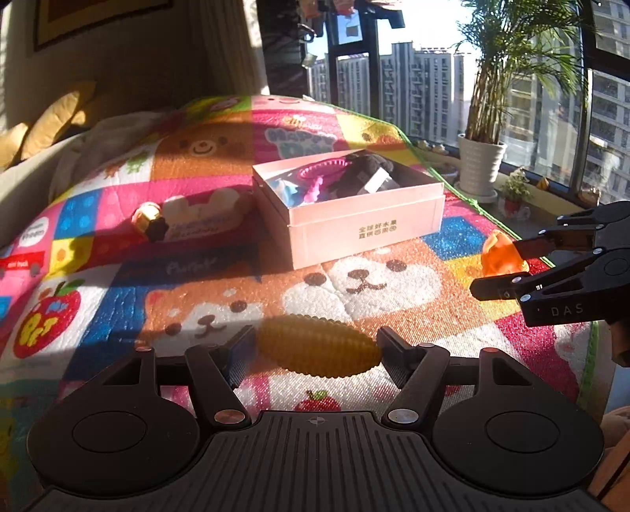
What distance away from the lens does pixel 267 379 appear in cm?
19.7

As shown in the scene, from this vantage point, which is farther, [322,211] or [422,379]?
[322,211]

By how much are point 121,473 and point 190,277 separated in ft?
0.964

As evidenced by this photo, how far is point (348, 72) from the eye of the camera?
9.127 feet

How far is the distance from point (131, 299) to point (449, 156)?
2323 mm

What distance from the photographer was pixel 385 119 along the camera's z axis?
8.699ft

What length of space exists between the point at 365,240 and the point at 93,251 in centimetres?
42.1

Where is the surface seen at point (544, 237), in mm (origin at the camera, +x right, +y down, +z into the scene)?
(187, -18, 188)

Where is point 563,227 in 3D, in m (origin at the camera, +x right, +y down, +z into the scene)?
(0.201, -0.026, 0.176)

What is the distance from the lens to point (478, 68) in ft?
4.456

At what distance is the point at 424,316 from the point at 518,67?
1907mm

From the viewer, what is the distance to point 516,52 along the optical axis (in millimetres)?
1100

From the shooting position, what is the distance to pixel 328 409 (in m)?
0.175

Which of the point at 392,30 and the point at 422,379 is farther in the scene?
the point at 392,30

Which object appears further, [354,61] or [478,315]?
[354,61]

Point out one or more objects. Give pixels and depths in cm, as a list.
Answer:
- patterned play mat [453, 244]: 33.4 cm
- yellow ribbed corn toy [319, 347]: 12.7 cm

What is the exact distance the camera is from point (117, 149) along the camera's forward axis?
688mm

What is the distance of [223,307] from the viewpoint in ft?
0.872
